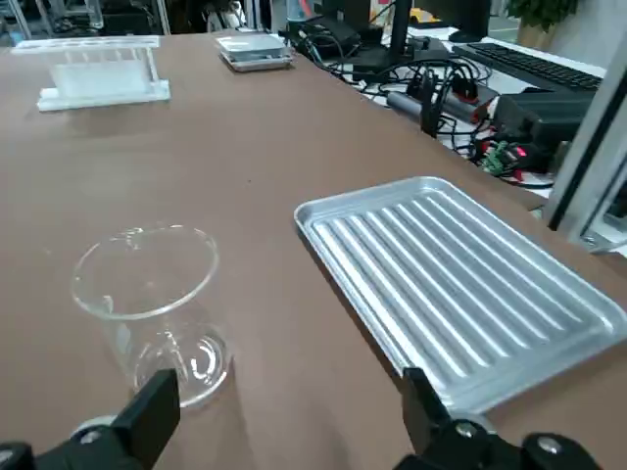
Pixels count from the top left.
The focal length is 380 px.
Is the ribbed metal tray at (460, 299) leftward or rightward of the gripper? Right.
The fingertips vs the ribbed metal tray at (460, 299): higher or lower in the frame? Lower.
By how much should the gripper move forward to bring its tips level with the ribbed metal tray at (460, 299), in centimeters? 16.9 centimeters.
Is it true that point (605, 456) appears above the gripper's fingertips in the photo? No.
